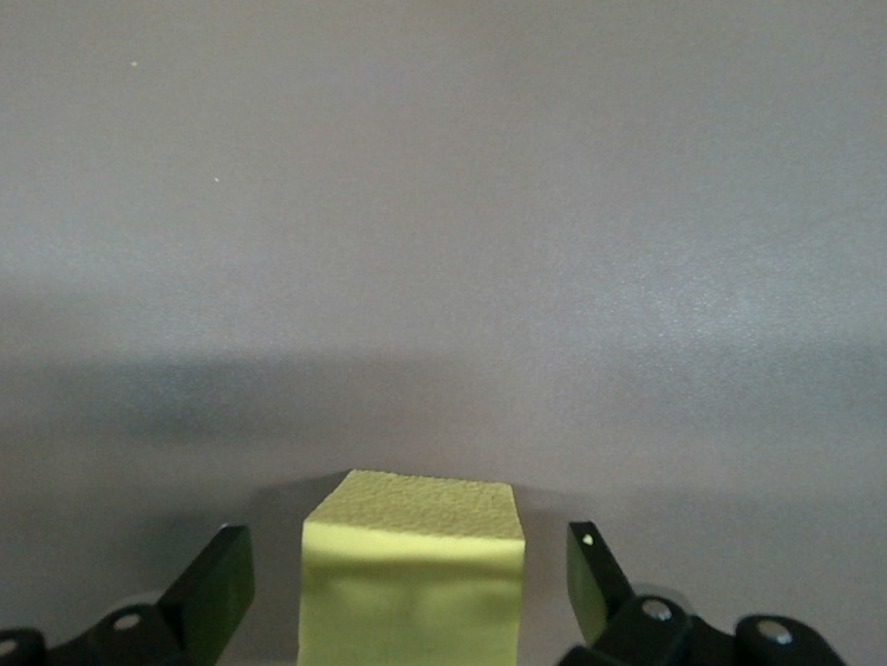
From where the picture was taken, the yellow block is about 14.3 centimeters away.
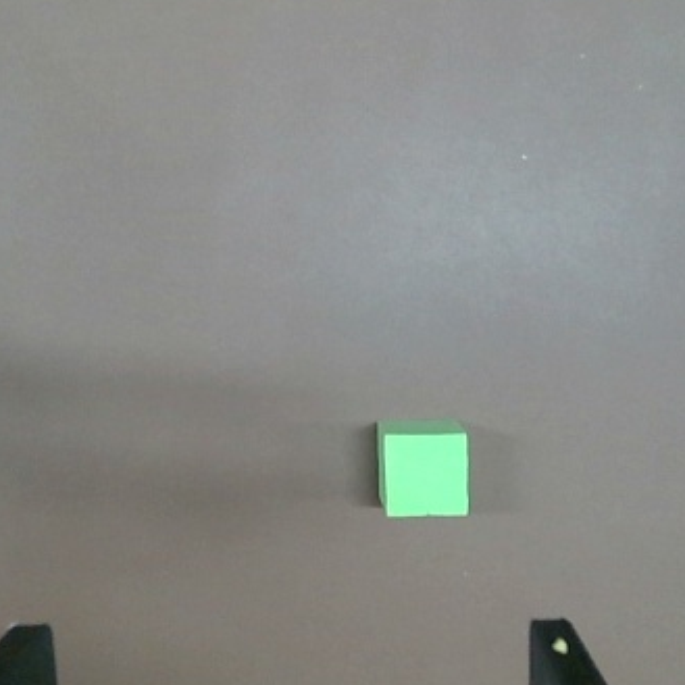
From where the picture was taken, the green cube is about 57.0 centimeters away.
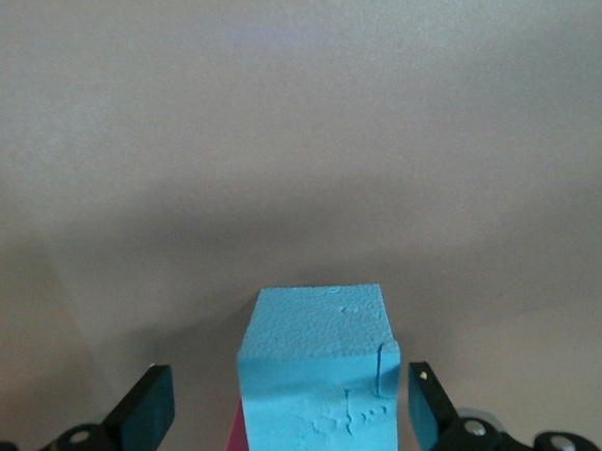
From where the picture was taken, the blue block seen at (319, 358) is about 13.9 centimeters away.
